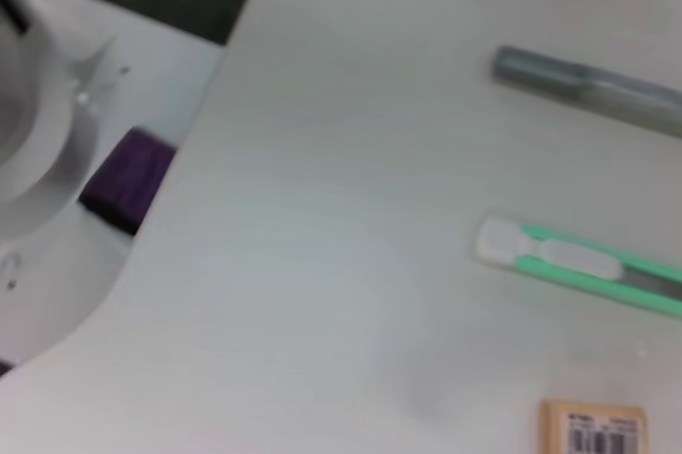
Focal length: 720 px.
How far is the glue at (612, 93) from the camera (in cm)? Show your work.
True size ~ 1.6 cm
Edge pixels: (606, 116), (618, 74)
Size in the image = sqrt((618 - 606)**2 + (116 - 74)**2) = 44 px
Depth = focal length * true size / size in the image = 720 * 1.6 / 44 = 26.2 cm
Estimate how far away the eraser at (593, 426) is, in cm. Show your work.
True size ~ 3.5 cm
Edge pixels: (539, 426), (647, 426)
Size in the image = 647 - 539 = 108 px
Depth = focal length * true size / size in the image = 720 * 3.5 / 108 = 23.3 cm
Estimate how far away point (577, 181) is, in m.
0.268
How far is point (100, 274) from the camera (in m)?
0.726
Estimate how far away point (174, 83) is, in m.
0.785
